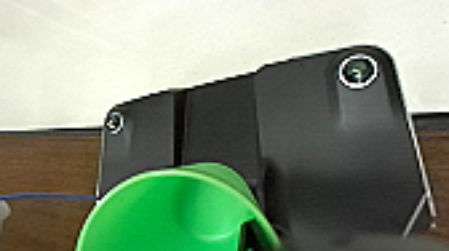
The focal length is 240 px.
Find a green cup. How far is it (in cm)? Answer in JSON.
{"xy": [177, 214], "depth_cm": 18.1}
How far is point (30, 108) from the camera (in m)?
1.201
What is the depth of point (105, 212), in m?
0.142
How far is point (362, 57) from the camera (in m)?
0.383
